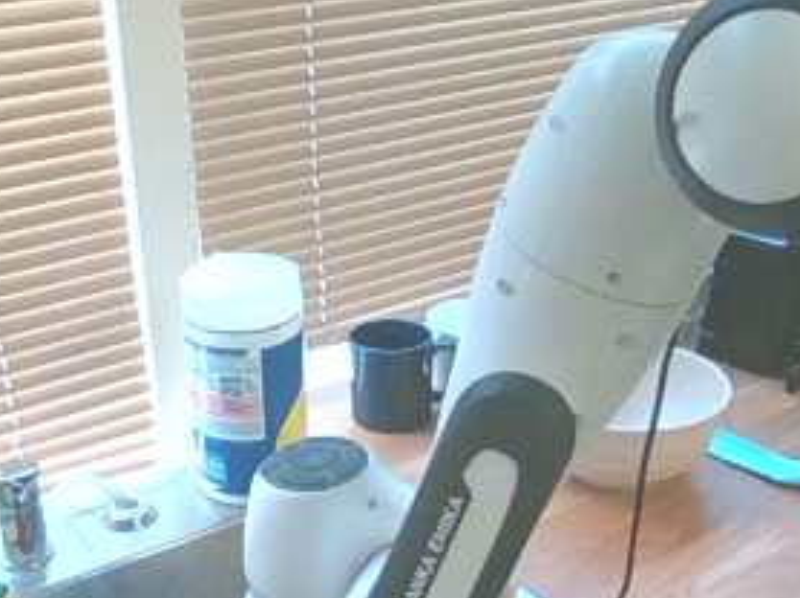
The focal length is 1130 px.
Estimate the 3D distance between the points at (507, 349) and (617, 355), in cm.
5.0
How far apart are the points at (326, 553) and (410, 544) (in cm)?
14.2
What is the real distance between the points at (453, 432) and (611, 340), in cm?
8.5
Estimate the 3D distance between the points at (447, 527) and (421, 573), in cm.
3.1
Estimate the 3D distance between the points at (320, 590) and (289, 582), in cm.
2.0
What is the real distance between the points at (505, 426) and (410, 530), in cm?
7.3
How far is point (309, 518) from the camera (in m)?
0.687
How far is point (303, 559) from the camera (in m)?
0.698
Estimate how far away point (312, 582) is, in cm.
70.5
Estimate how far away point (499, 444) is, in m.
0.530
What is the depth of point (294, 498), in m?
0.689
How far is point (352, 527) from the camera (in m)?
0.691
